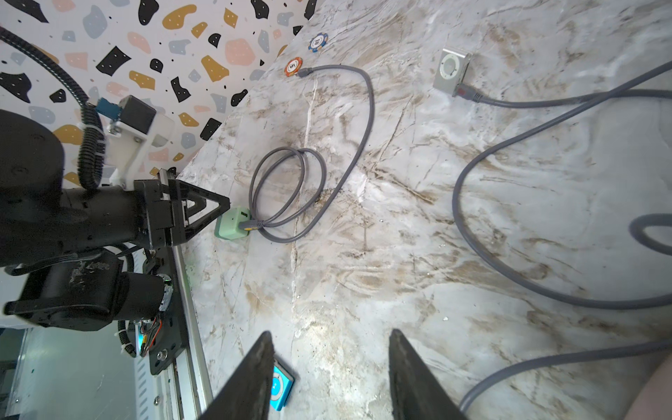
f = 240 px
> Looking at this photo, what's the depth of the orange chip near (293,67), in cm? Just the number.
43.9
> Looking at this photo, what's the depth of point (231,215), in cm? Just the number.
33.9
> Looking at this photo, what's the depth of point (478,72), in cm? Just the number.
26.2
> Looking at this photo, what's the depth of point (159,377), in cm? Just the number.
33.2
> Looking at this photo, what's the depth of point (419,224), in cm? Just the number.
23.6
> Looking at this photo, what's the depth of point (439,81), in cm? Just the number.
26.7
